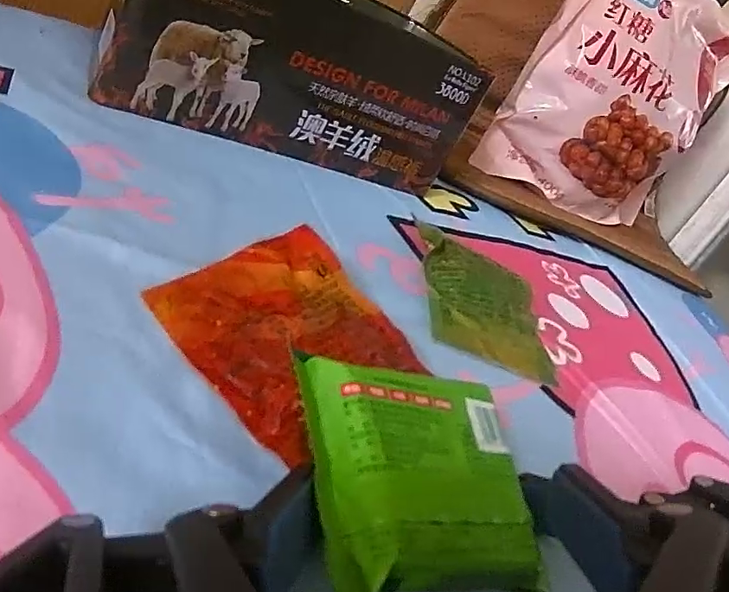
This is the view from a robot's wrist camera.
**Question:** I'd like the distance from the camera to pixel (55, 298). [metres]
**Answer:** 0.166 metres

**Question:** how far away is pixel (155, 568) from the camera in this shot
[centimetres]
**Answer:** 9.1 centimetres

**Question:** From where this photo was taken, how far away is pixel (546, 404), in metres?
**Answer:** 0.254 metres

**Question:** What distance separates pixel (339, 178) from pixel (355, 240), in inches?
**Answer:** 2.4 inches

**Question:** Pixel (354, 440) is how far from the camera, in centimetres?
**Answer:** 14.5 centimetres

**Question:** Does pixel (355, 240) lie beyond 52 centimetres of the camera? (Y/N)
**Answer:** N

